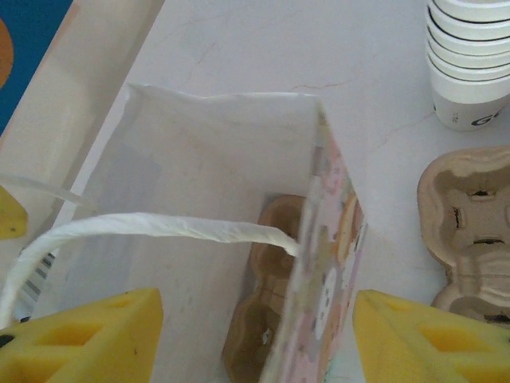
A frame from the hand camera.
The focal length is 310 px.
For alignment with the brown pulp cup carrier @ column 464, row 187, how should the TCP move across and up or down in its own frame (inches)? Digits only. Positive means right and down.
[+7.6, +2.1]

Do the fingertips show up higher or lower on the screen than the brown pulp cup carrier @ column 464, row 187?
lower

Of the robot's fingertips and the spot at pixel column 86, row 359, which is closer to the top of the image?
the robot's fingertips

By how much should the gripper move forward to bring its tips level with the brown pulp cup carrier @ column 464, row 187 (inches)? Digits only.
7.5

